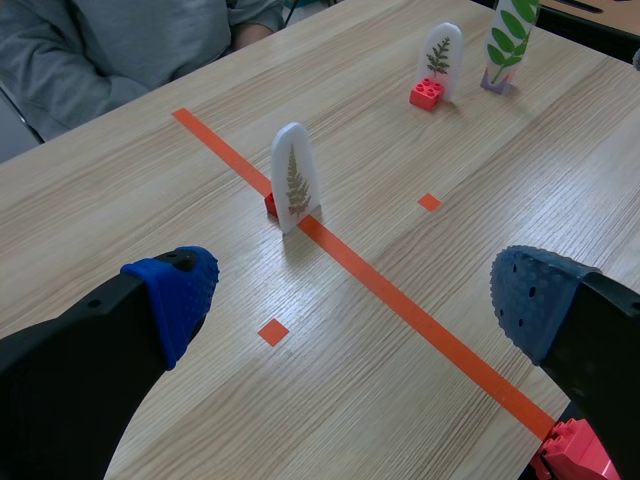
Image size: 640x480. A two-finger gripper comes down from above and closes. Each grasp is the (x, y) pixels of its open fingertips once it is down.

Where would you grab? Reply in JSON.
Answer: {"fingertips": [[262, 185], [318, 132]]}

